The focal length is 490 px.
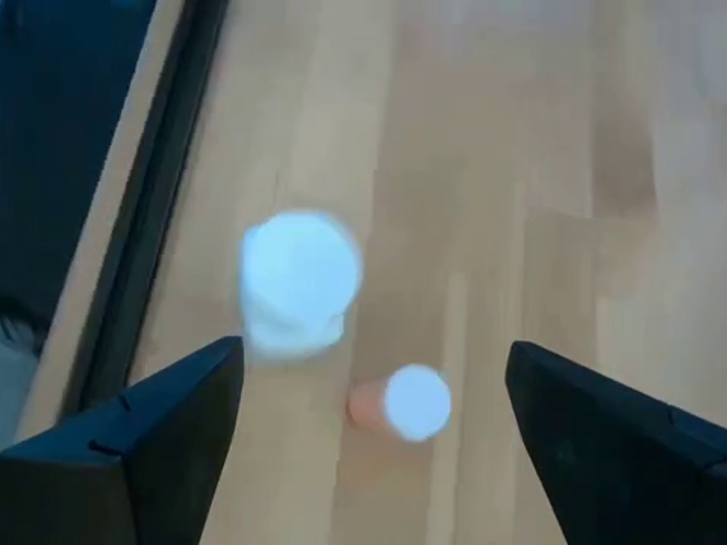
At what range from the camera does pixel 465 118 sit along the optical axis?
0.306 m

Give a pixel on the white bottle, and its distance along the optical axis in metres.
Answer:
(297, 280), 0.159 metres

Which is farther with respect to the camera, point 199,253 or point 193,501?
point 199,253

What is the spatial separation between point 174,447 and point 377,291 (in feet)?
0.628

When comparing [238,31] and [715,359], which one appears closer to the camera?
[238,31]

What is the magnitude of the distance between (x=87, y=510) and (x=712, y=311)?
366mm

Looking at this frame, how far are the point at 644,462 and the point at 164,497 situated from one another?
0.067m

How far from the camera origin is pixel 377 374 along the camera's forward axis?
0.804 feet

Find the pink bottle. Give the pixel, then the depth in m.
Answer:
(397, 401), 0.180 m

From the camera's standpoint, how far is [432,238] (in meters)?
0.276

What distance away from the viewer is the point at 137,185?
0.220 metres

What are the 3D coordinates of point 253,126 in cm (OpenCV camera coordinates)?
(-6.0, -7.9, 26.3)

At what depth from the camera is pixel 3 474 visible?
0.039 metres

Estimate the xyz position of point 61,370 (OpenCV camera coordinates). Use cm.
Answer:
(-12.5, 4.0, 19.3)

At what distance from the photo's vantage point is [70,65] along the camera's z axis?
597mm

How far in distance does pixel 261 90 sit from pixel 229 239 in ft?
0.297

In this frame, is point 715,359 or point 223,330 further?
point 715,359

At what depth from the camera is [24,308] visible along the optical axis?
2.038 feet

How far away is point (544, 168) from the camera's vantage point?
313 millimetres
